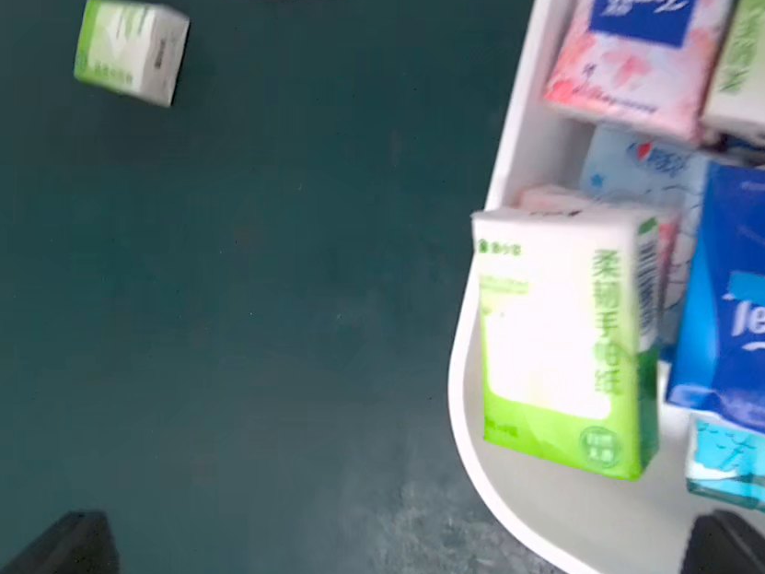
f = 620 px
Q: Would shoving the green packet at column 565, row 268 rightward bring it closer to the middle of the picture?
A: no
Q: If a marble started at the green packet at column 565, row 268 and rolled straight toward the right edge of the photo, would it cross the photo's centre line?
A: no
